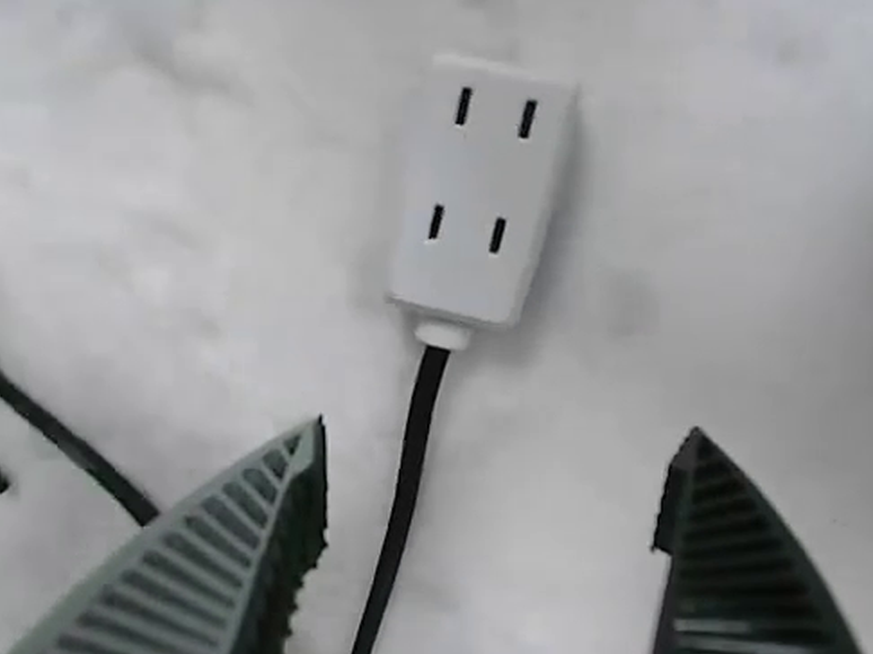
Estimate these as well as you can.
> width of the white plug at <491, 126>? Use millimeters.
26
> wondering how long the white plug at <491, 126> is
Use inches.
2.1
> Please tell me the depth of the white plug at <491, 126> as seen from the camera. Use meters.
0.146
